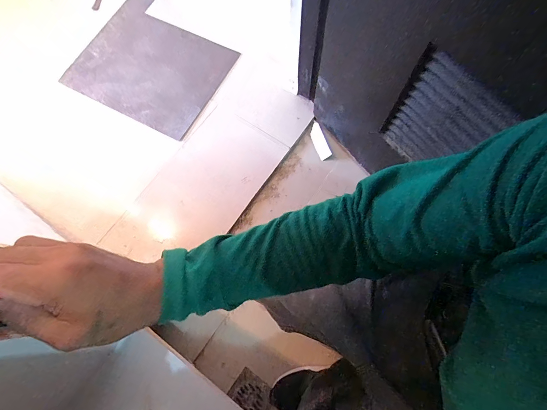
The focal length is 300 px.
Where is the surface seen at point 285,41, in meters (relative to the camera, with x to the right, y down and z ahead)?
(0.032, -0.439, 0.803)

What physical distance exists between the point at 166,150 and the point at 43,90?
1.613ft

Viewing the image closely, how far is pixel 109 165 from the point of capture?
3.034ft

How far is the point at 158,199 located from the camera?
0.858m

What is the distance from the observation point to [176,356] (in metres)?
0.556

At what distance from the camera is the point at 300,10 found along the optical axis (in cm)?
69.2

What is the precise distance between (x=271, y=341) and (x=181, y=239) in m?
0.355

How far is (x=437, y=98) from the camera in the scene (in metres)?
0.486

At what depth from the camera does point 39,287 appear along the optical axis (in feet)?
0.705

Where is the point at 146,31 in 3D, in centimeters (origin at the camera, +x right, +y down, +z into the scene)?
(-44.3, -60.8, 104.5)

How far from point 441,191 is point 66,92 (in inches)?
45.97

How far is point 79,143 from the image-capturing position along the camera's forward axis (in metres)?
0.957

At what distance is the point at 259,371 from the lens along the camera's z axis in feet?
2.413

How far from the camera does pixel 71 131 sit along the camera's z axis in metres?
0.968

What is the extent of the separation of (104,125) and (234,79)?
447 millimetres

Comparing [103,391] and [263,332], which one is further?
[263,332]

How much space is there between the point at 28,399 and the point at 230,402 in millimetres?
313

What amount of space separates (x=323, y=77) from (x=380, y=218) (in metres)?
0.546

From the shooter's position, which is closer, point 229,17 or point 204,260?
point 204,260

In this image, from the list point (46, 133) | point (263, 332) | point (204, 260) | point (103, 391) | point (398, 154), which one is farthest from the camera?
point (46, 133)

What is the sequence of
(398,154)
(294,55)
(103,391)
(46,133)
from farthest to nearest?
(46,133) > (294,55) > (398,154) > (103,391)

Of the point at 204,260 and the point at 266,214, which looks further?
the point at 266,214

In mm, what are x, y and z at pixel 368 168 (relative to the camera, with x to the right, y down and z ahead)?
(260, -100, 819)
